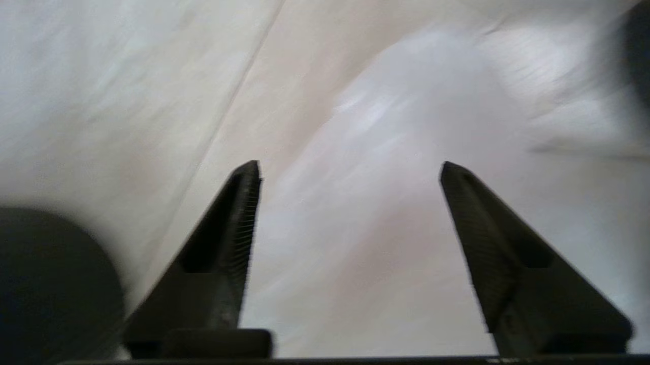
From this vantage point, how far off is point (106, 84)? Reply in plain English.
From the look of it, point (106, 84) is 0.350 m from the camera.
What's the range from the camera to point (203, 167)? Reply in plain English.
The depth of point (203, 167) is 0.352 m.
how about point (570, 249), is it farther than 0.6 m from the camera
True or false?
false
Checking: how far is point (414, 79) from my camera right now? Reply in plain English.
The depth of point (414, 79) is 0.369 m.
